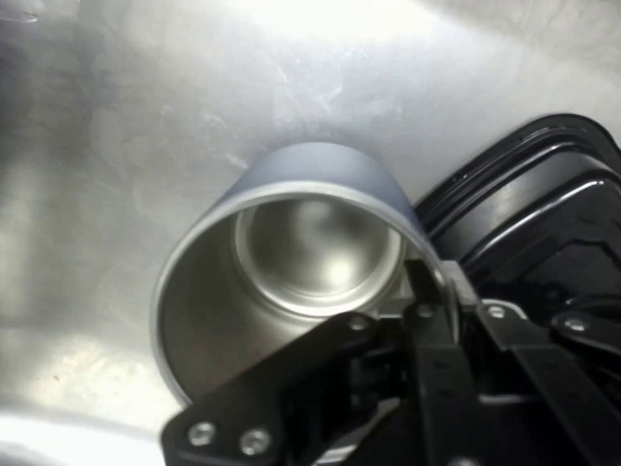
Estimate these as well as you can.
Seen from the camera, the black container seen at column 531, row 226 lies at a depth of 0.207 metres.
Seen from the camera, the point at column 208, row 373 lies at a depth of 0.168 metres.
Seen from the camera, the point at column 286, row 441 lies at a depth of 0.089 metres.
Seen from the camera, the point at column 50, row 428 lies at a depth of 0.313 metres.
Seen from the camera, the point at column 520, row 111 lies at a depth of 0.232 metres.
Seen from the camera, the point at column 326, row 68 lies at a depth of 0.231 metres.
